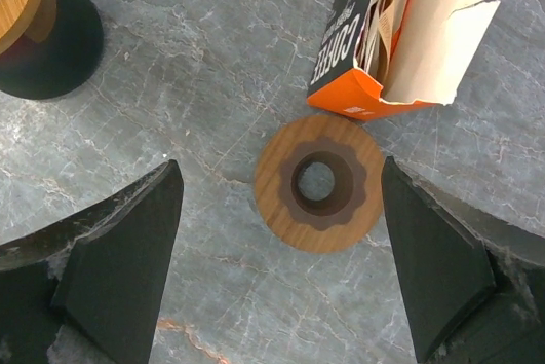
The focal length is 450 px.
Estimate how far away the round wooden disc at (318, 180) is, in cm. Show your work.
Real size ≈ 9.8 cm
Endpoints: (317, 252), (320, 115)
Apparent size = √((320 - 317)² + (252 - 115)²) = 137 px
Distance = focal length × real size / apparent size = 450 × 9.8 / 137 = 32.2 cm
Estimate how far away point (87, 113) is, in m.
0.327
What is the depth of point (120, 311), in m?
0.094
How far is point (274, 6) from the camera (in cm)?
35.3
